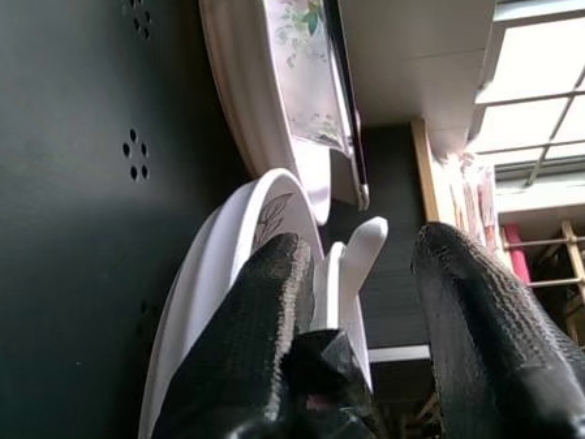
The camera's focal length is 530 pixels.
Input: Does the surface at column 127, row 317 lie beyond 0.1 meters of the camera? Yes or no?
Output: yes
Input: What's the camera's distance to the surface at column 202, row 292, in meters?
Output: ~0.154 meters
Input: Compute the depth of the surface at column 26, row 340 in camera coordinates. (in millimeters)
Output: ~117 millimeters
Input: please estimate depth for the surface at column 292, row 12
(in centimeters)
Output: ~27.1 centimeters
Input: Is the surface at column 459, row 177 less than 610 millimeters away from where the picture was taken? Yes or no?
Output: no
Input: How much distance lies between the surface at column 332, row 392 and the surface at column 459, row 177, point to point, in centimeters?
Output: ~104.5 centimeters
